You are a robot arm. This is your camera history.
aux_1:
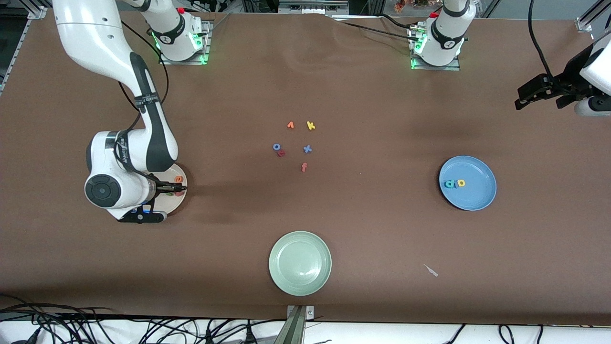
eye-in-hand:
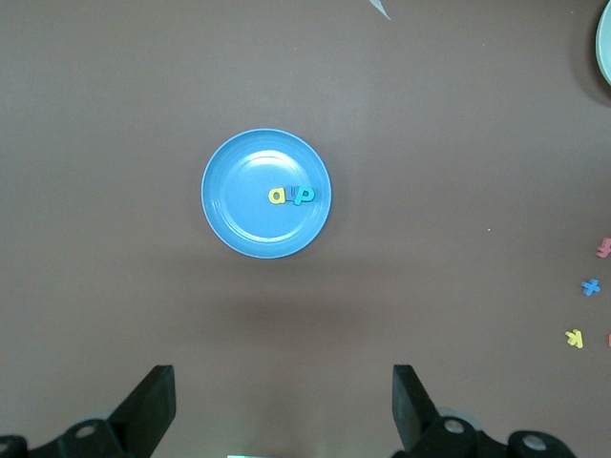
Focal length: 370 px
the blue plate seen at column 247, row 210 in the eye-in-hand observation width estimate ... 20cm.
